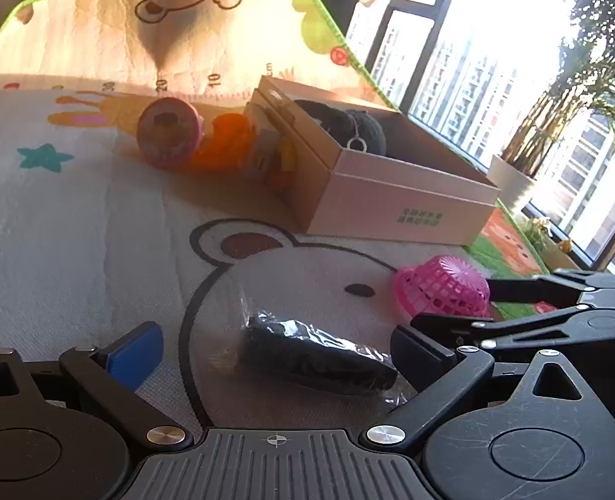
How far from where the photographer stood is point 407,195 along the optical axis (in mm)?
275

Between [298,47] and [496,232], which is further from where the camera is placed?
[298,47]

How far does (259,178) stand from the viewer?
30.1 cm

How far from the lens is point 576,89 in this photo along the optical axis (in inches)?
54.88

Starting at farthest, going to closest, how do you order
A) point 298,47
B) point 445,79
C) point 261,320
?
point 445,79
point 298,47
point 261,320

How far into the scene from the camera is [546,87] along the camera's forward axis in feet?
5.012

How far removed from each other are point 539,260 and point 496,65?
2.456 metres

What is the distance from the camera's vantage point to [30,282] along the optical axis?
0.141 meters

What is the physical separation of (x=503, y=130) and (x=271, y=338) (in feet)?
8.769

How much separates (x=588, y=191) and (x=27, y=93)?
7.936 feet

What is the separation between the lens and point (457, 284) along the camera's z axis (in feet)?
0.728

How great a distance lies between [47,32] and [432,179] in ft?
2.461

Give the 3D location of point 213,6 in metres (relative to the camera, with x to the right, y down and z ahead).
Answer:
(-0.163, -0.443, 0.557)

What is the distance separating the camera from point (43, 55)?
1.687 ft

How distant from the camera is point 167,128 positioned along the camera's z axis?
0.261 m

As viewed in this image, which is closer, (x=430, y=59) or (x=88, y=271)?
(x=88, y=271)

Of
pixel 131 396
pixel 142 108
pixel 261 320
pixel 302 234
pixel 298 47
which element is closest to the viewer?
pixel 131 396

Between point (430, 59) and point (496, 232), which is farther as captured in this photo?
point (430, 59)

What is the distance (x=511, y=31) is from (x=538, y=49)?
26.8 cm

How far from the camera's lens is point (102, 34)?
0.547 m

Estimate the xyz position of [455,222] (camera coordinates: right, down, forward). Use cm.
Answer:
(13.5, -2.4, 32.1)

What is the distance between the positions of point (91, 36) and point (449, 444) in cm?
78.9

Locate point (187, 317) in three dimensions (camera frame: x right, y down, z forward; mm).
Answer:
(-57, 33, 170)
